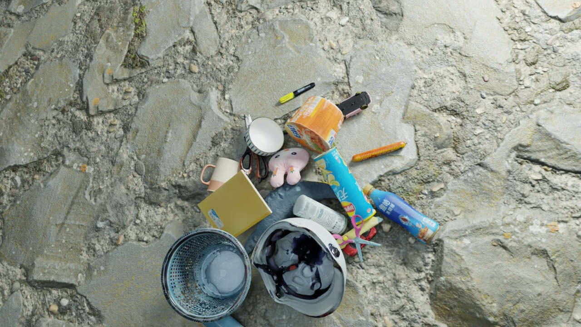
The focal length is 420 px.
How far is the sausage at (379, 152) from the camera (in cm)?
119.0
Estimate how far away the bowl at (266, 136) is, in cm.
124.4
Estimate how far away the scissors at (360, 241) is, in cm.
109.9
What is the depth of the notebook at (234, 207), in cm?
117.8
